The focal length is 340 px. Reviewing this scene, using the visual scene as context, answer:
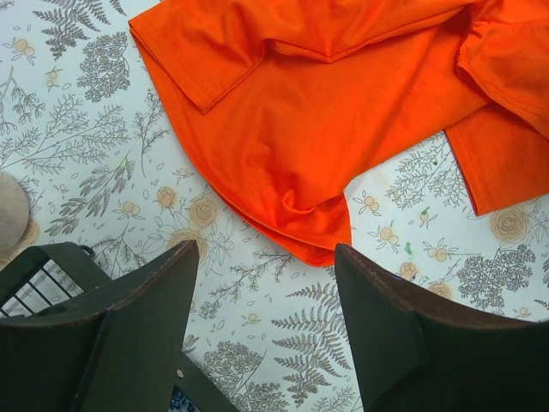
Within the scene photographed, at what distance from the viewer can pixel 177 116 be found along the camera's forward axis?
0.329 m

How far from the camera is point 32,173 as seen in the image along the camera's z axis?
0.329 m

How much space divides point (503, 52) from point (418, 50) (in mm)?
82

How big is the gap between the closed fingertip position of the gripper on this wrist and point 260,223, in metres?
0.154

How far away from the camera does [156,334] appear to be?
9.7 centimetres

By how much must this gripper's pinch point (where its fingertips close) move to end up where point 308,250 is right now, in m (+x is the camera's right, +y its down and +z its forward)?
(0.036, 0.017, 0.141)

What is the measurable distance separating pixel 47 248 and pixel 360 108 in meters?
0.296

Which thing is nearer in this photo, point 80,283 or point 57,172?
point 80,283

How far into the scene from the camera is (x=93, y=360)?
0.063m

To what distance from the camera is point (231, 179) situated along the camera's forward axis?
12.91 inches

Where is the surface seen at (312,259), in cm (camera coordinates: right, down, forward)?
(3.9, 4.4, 29.1)

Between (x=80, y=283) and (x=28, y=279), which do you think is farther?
(x=28, y=279)

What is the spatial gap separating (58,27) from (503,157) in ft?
1.535

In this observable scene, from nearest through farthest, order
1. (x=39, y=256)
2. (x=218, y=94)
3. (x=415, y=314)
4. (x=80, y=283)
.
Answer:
(x=415, y=314) < (x=80, y=283) < (x=39, y=256) < (x=218, y=94)

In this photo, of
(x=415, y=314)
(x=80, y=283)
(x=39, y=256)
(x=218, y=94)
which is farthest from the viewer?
(x=218, y=94)

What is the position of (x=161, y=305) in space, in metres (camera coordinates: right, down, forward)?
(-0.032, 0.030, 0.102)

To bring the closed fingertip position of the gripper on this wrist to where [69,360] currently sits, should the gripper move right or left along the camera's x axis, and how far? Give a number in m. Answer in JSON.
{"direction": "left", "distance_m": 0.032}

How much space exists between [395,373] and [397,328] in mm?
11

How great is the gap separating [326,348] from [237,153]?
0.697ft

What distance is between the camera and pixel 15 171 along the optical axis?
329mm

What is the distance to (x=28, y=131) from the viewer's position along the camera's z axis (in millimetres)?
330

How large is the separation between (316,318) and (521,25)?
34.2 centimetres

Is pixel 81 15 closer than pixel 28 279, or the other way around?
pixel 28 279

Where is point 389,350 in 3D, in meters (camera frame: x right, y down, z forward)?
(0.030, 0.035, 0.083)

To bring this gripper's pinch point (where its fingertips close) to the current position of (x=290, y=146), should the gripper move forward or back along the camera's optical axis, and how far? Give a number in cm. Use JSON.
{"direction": "forward", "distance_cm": 16.5}

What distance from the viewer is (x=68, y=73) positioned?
33.2 cm

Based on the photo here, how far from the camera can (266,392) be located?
12.99 inches
